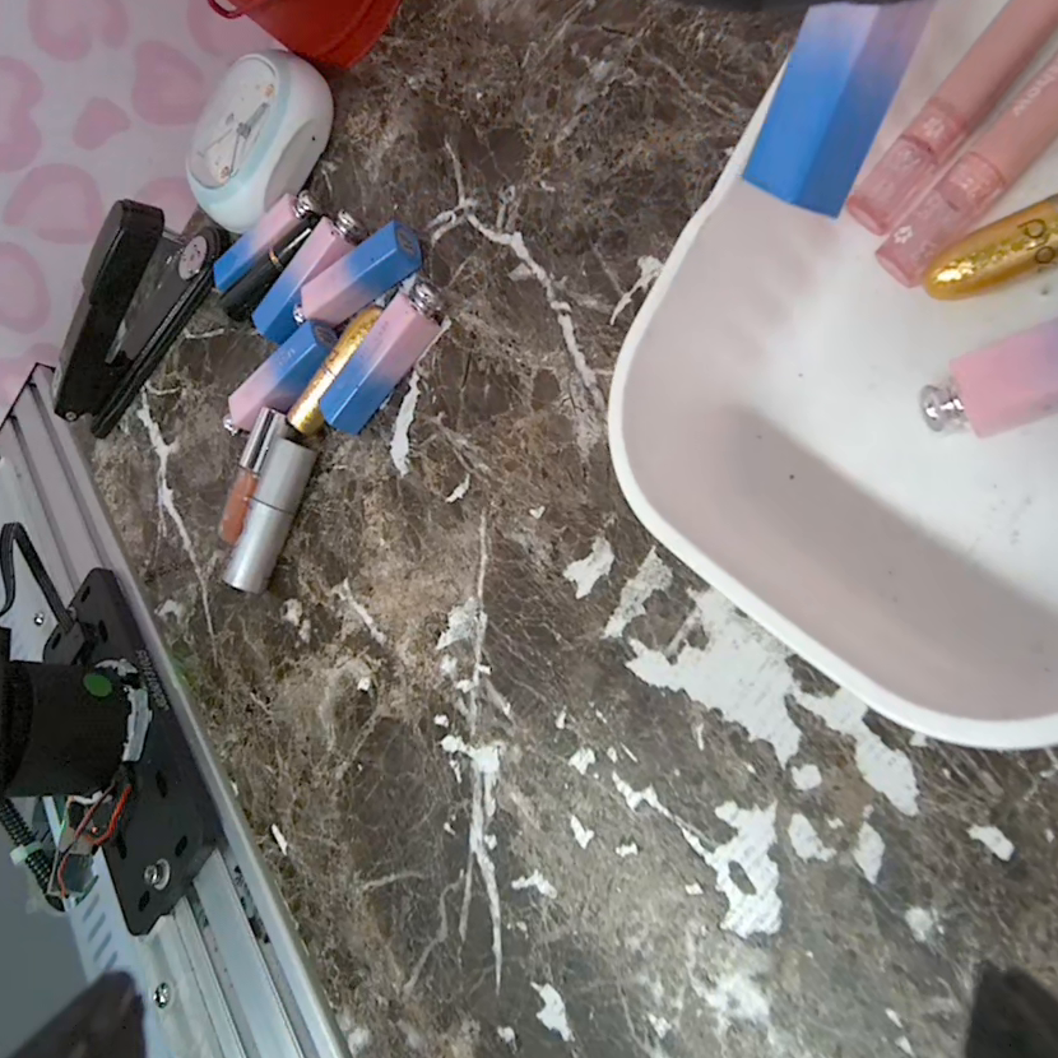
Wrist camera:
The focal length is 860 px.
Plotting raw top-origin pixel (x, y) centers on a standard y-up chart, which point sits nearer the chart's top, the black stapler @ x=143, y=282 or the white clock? the black stapler
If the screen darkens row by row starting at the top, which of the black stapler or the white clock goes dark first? the white clock
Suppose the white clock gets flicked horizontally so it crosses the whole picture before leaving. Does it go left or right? right
